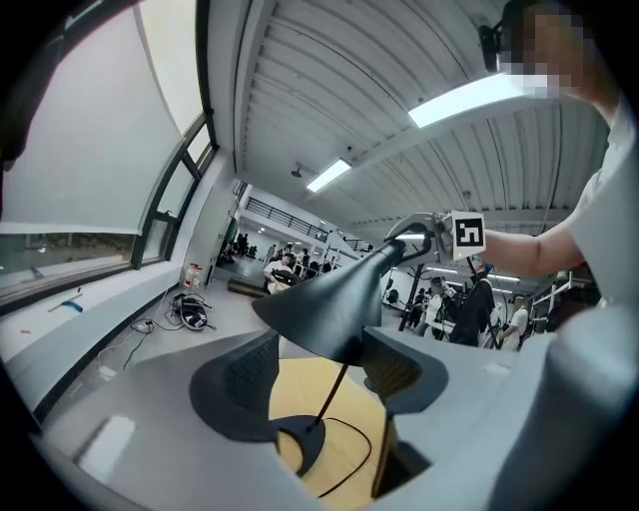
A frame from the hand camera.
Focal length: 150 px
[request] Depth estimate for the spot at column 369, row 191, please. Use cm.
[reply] About 282.3 cm
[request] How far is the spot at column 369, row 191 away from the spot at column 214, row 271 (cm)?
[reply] About 403.1 cm
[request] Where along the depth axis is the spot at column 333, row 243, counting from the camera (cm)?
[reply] About 484.9 cm
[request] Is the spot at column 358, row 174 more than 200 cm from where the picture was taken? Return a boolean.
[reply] True
